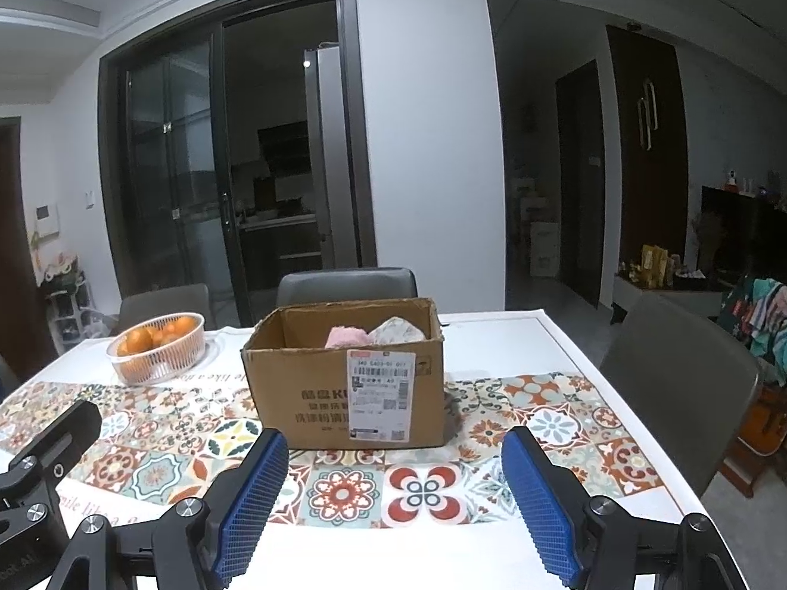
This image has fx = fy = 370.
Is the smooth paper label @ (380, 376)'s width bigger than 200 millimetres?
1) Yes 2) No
2) No
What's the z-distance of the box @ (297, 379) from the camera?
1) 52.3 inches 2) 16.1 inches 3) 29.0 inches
2) 16.1 inches
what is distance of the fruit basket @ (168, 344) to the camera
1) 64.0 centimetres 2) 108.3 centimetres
1) 64.0 centimetres
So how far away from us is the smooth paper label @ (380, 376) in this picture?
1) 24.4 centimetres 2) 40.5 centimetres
2) 40.5 centimetres
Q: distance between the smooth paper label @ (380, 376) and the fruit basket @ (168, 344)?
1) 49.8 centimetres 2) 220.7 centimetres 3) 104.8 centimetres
1) 49.8 centimetres
